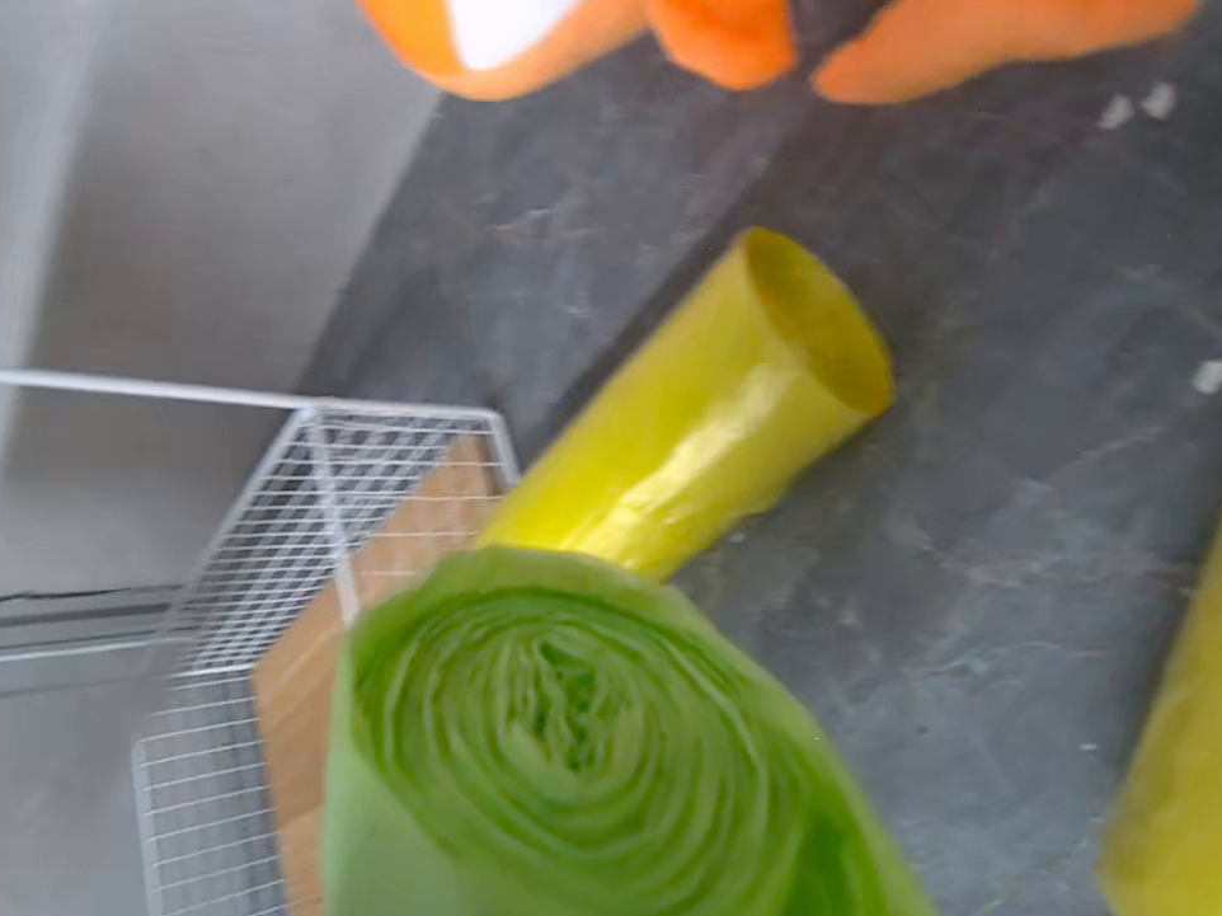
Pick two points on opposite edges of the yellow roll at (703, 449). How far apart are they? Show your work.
True size ≈ 5.1 cm
Endpoints: (617, 371), (767, 508)
Size in pixels = √((767 − 617)² + (508 − 371)²) = 203 px
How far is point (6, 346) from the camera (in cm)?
43.9
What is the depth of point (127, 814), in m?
0.648
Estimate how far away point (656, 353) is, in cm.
21.8
